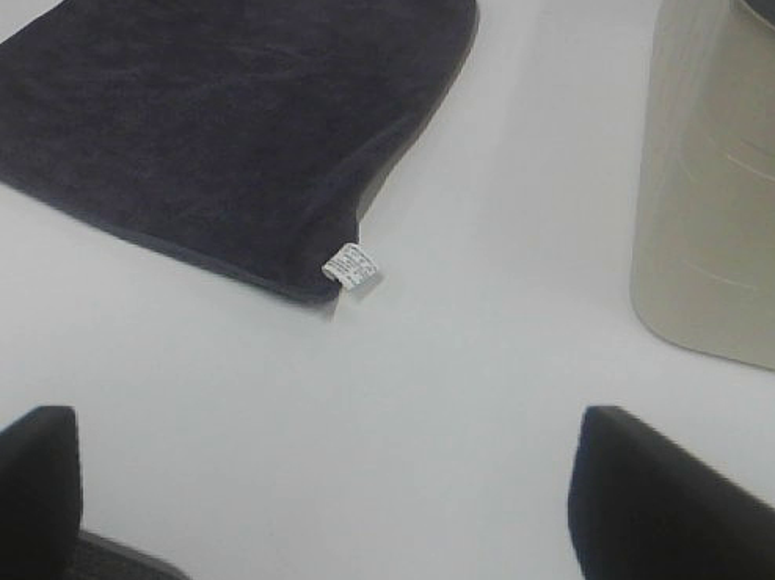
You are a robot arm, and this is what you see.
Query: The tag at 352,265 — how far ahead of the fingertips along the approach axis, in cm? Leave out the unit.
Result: 30.4
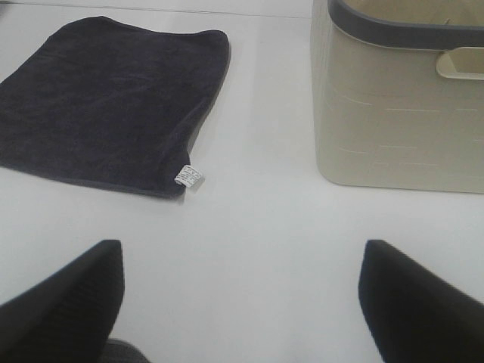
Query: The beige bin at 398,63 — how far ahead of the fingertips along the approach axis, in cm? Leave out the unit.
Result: 19.6
